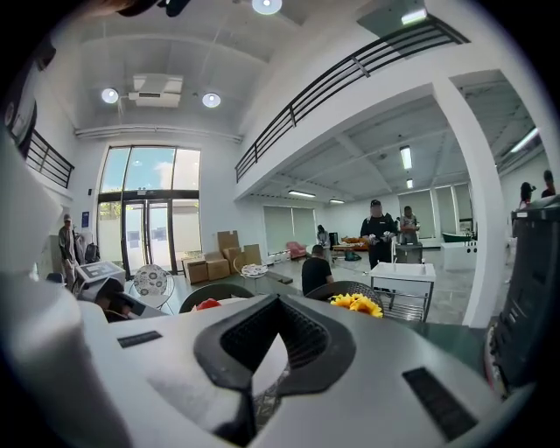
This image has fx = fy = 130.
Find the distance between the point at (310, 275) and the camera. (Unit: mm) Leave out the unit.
1605
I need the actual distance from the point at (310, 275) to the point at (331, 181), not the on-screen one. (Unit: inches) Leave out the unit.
125.7
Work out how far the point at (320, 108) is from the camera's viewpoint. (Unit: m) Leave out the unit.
1.379
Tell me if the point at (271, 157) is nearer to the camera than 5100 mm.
yes
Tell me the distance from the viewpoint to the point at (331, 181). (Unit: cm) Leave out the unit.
376.6
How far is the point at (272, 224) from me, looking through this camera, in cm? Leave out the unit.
513.2
